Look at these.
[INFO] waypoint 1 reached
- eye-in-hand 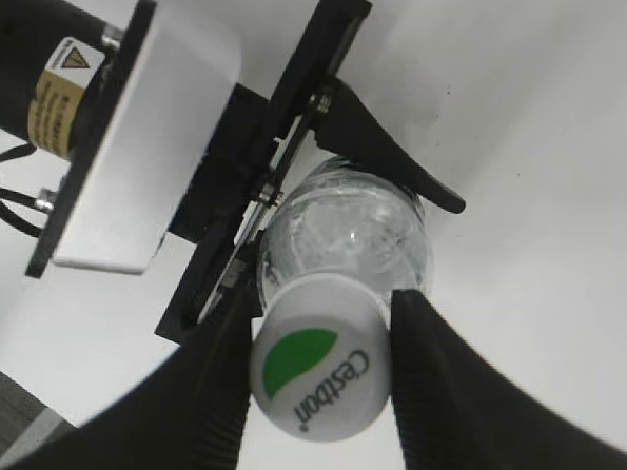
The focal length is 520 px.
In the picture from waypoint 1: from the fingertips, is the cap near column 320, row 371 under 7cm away Yes
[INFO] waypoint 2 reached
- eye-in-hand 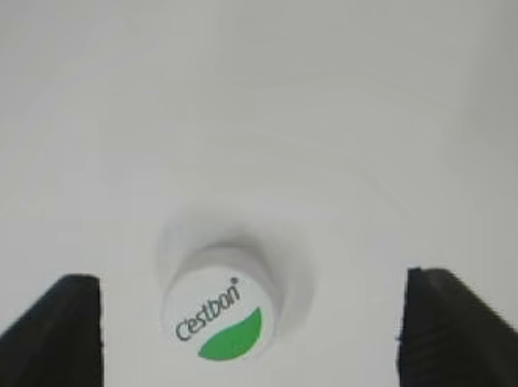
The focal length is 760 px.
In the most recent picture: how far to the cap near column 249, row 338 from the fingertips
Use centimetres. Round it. 8cm
